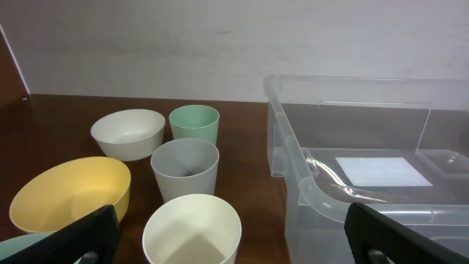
After going 10 centimetres forward, am I still short of the container at (x=368, y=135)?
(A) Yes
(B) No
A
Sideways adjustment for the white cup at (x=193, y=227)?
(A) right: 4.1 centimetres
(B) left: 4.1 centimetres
B
distance gripper fingertips→the white bowl at (x=127, y=131)?
(A) 19.2 centimetres
(B) 41.2 centimetres
B
how far ahead of the gripper tips is the white cup at (x=193, y=227) along its axis
(A) 9.6 centimetres
(B) 2.7 centimetres
(C) 4.2 centimetres
(D) 6.3 centimetres
A
gripper cam: up or down to line up with the white cup at (x=193, y=227)?
(A) up
(B) down
B
